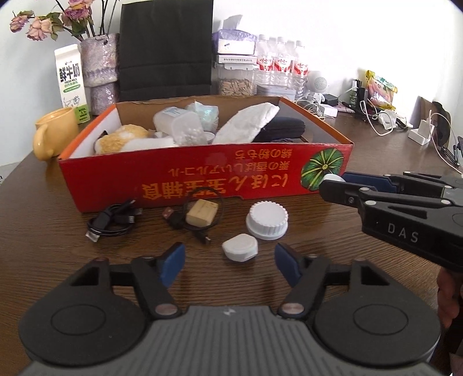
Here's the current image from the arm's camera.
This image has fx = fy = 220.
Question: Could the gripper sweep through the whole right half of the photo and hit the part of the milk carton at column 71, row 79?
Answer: No.

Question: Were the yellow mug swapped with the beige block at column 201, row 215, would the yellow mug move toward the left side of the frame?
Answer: No.

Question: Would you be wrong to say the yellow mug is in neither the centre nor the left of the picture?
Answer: Yes.

